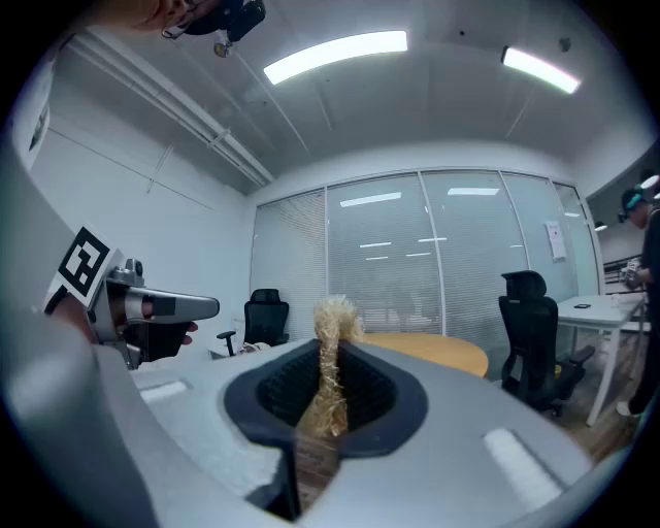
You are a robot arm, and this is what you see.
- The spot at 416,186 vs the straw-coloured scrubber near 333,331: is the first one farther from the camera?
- Yes
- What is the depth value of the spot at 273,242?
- 1.98 m
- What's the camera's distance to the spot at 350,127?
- 1.97 m
